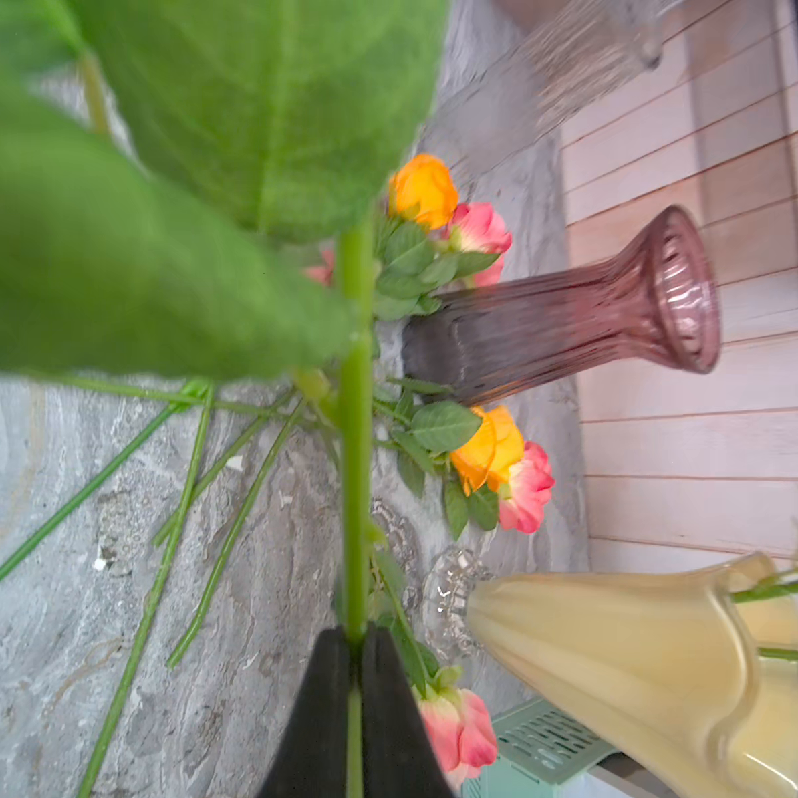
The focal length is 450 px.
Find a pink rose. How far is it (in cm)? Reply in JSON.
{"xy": [524, 494], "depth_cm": 43.4}
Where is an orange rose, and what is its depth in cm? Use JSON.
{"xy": [421, 188], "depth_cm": 37.3}
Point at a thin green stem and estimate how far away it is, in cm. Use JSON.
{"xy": [25, 549], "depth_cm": 23.7}
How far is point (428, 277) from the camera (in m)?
0.383
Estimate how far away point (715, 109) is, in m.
0.562
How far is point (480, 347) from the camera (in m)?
0.370
